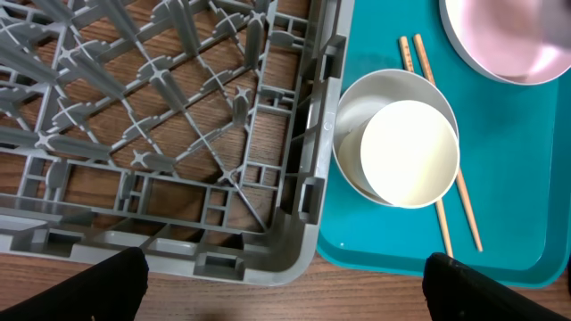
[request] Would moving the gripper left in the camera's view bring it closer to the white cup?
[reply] no
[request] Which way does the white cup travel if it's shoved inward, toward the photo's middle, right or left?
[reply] left
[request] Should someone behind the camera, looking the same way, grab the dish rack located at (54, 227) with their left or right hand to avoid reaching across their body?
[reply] left
